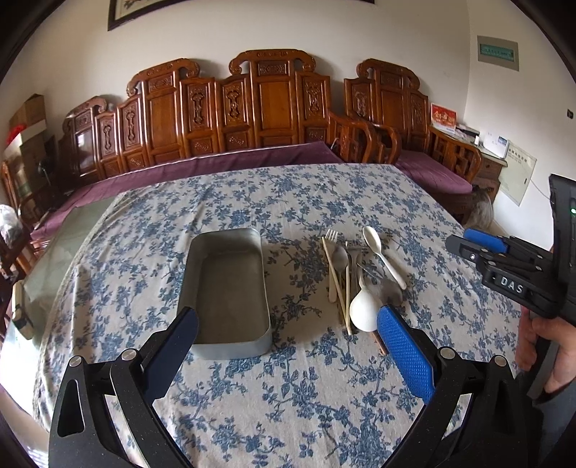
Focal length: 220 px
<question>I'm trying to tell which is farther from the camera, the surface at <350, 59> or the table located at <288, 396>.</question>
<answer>the surface at <350, 59></answer>
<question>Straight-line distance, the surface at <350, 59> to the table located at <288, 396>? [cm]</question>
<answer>167.4 cm</answer>
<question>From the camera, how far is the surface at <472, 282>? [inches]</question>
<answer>13.3 in</answer>
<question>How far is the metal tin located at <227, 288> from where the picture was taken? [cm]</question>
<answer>35.0 cm</answer>
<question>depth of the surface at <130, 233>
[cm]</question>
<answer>46.7 cm</answer>
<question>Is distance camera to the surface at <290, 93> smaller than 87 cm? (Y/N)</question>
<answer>N</answer>
